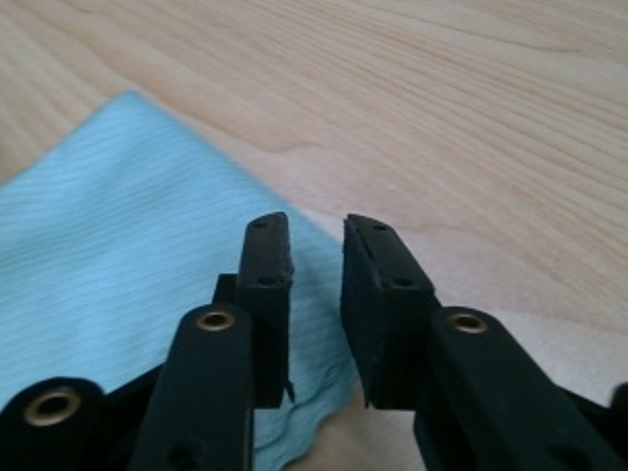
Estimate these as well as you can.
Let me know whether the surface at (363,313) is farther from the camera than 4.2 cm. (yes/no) Yes
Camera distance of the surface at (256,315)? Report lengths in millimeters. 71 mm
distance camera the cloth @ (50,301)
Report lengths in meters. 0.123 m
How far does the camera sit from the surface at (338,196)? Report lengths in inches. 5.7 in
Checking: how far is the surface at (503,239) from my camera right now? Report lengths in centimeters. 13.5 cm
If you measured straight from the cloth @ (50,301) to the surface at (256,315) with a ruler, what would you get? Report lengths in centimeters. 8.4 cm
